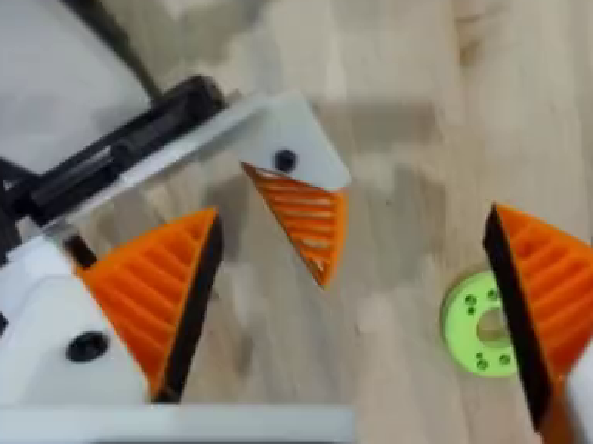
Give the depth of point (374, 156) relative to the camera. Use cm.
44.0
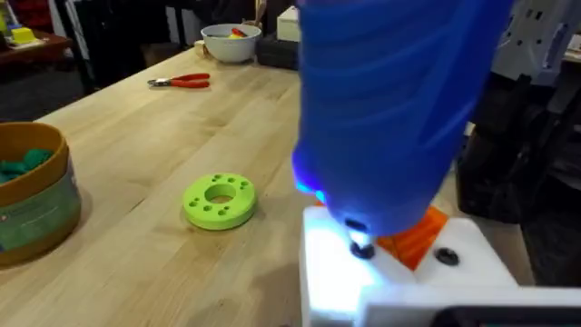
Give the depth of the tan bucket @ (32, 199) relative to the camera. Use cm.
30.8
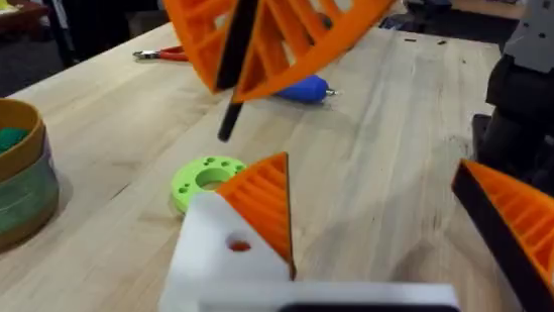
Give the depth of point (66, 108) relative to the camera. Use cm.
56.5
